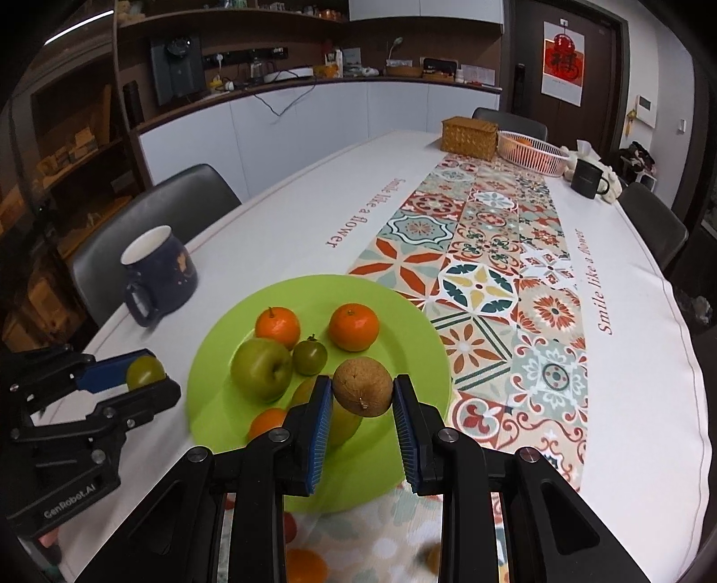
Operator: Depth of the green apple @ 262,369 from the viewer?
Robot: 18.2cm.
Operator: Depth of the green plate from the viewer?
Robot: 16.0cm.
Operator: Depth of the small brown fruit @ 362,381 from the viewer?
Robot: 10.6cm.
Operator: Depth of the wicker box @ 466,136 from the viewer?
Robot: 63.2cm.
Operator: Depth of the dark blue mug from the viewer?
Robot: 25.5cm.
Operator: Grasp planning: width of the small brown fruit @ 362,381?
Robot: 2.4cm.
